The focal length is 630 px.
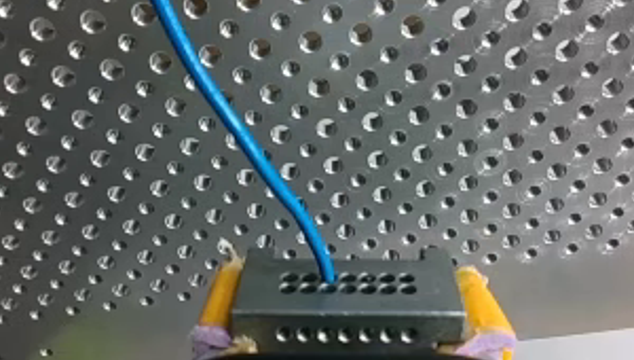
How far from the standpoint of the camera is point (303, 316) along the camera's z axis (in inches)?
4.10

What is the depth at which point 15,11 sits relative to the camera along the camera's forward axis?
0.245 metres

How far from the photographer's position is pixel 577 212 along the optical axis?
0.989ft

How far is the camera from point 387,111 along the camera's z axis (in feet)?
0.881

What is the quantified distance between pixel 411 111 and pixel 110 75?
0.124 metres

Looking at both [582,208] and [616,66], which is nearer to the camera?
[616,66]

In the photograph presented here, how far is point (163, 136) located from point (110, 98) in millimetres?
26

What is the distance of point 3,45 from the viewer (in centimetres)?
25.3

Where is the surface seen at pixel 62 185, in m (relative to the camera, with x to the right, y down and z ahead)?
(-0.115, 0.002, 0.293)

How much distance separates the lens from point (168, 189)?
0.966ft

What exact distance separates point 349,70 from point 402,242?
0.320ft

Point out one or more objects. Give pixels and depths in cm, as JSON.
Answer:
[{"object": "grey connector", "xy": [349, 293], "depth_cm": 10.8}]

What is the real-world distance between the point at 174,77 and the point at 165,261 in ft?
0.340

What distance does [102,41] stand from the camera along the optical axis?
9.91 inches

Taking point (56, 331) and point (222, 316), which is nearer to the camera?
point (222, 316)

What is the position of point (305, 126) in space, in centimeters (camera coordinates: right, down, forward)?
(-0.5, -2.3, 27.4)

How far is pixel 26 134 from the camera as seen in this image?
277mm
